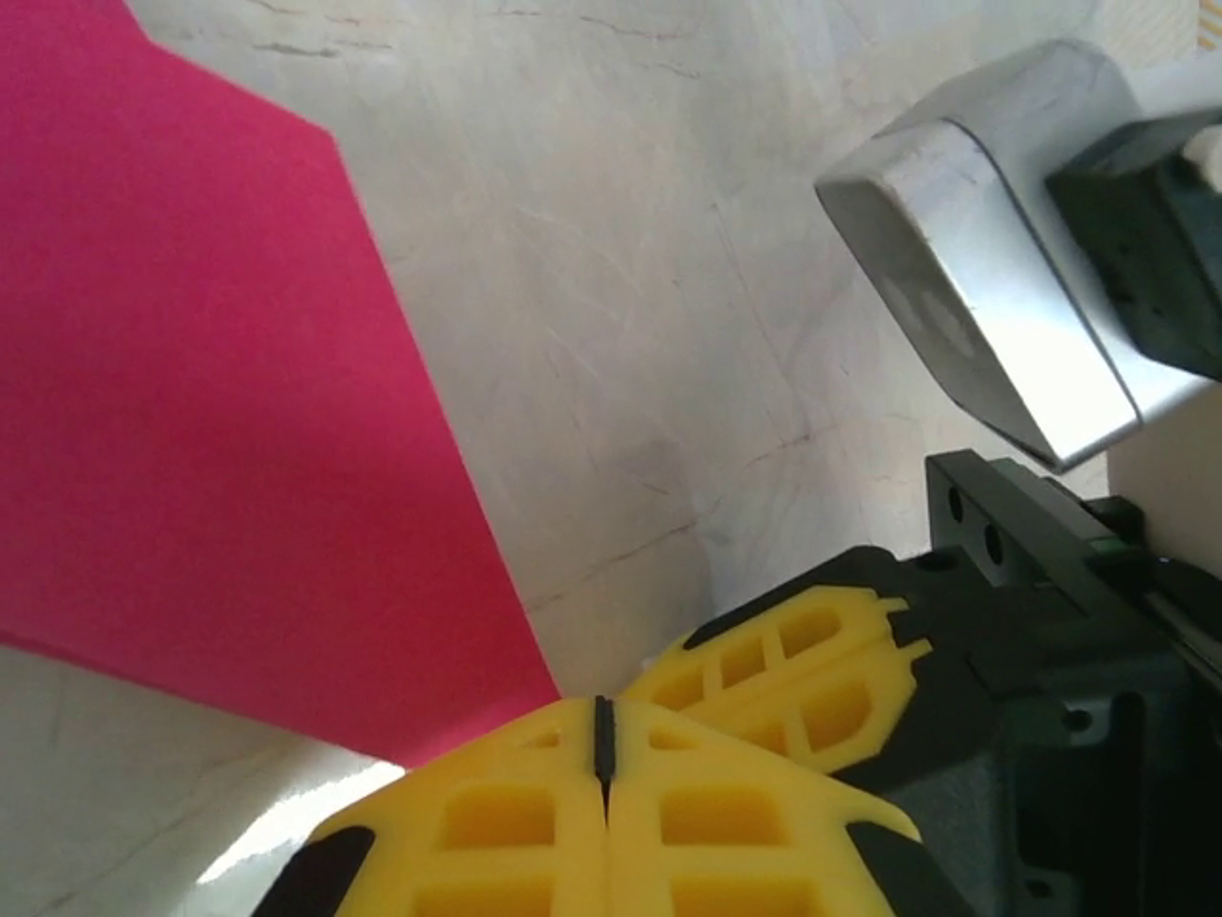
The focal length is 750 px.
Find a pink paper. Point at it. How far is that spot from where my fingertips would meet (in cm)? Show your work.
Where the fingertips would meet: at (606, 744), depth ≈ 9.3 cm
Pink paper: at (243, 526), depth ≈ 8.7 cm
Ahead = object depth − fingertip depth = 8.7 − 9.3 = -0.6 cm
Right of the fingertips ≈ -4.2 cm
Down from the fingertips ≈ -2.8 cm
Total distance = √(ahead² + right² + down²) = √((-0.6)² + (-4.2)² + (-2.8)²) = 5.1 cm
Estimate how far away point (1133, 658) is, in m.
0.081
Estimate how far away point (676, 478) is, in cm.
14.2
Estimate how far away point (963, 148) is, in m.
0.072
